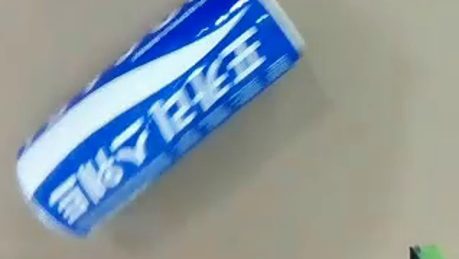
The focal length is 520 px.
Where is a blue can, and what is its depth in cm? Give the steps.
Position in the image: (225, 45)
Endpoints: (117, 60), (190, 149)
Size in the image = √((190 − 117)² + (149 − 60)²) = 115 px
True size ≈ 4.8 cm
Distance from the camera = focal length × true size / size in the image = 520 × 4.8 / 115 = 21.7 cm
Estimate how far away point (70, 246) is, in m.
0.274
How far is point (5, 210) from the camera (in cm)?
26.5
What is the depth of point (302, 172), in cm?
27.6
